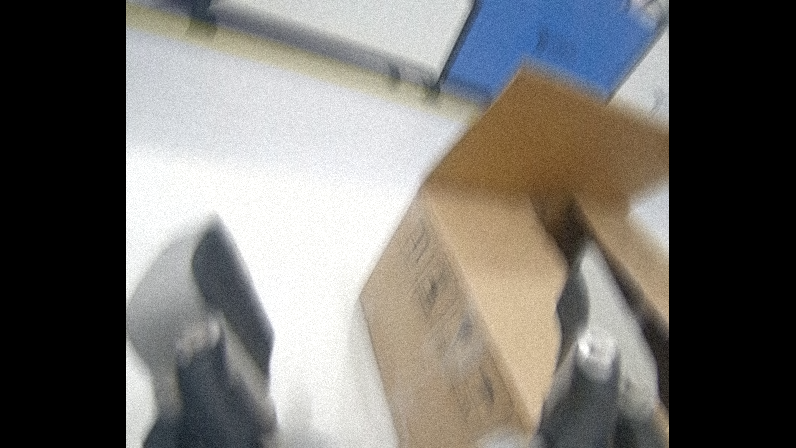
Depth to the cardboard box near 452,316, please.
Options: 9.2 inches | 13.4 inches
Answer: 9.2 inches
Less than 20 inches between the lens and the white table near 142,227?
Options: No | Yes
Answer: Yes
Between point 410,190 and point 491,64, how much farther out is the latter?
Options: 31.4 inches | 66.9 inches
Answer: 31.4 inches
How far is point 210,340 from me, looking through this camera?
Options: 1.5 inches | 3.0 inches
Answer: 3.0 inches
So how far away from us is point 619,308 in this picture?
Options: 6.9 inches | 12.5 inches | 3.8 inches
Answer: 3.8 inches
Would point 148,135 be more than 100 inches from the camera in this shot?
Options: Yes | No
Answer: No
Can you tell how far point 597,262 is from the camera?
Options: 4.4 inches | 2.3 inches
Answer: 4.4 inches
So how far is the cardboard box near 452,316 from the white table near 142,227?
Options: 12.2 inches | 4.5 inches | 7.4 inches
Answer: 12.2 inches
